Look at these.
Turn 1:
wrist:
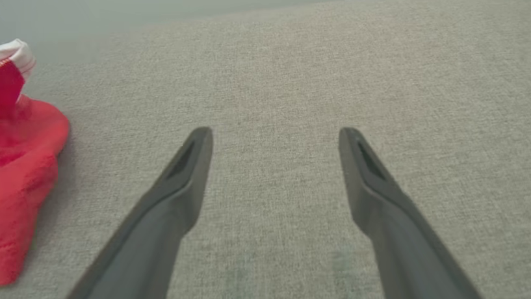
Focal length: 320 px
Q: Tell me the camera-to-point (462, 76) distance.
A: I'd estimate 8.3 in.
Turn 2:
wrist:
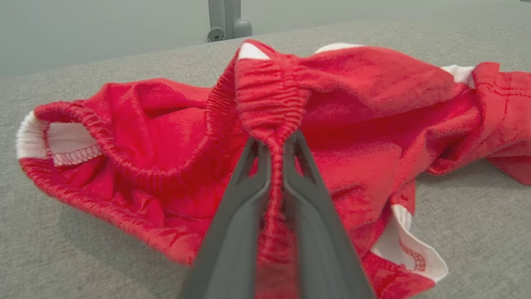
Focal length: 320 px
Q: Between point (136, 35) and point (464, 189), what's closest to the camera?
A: The closer one is point (464, 189).
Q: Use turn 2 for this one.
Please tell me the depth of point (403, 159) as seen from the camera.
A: I'd estimate 6.0 in.
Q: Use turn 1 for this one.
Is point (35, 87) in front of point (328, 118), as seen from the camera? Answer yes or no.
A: No
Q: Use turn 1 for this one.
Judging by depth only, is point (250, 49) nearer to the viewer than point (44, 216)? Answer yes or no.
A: No
